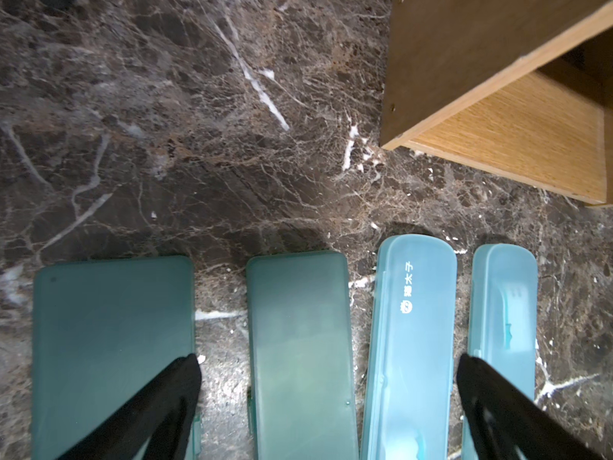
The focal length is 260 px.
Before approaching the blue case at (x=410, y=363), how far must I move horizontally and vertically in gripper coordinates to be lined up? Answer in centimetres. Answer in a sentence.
Shift 6.0cm to the right and 9.6cm down.
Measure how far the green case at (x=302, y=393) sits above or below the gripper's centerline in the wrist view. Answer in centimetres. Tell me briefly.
7.8cm down.
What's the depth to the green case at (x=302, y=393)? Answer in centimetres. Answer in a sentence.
The green case at (x=302, y=393) sits about 16.6cm away.
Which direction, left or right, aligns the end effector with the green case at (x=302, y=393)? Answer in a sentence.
Pretty sure it's left.
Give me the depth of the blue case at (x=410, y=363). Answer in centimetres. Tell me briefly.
Somewhere near 20.4cm.
